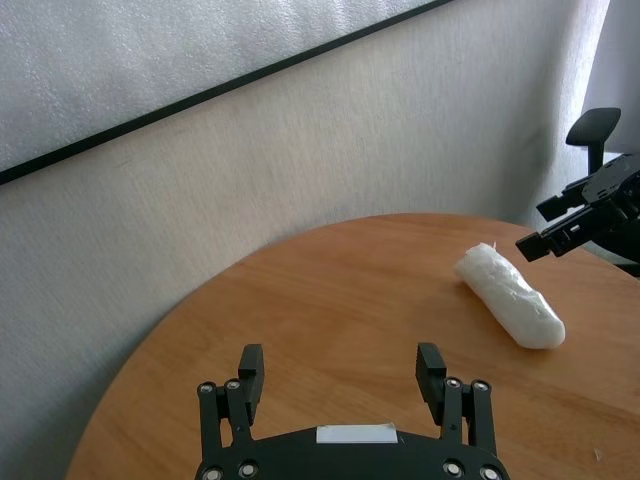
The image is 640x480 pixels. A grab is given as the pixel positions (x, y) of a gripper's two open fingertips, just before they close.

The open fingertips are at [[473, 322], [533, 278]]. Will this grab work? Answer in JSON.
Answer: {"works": true}

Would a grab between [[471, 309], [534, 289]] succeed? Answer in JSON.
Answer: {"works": true}

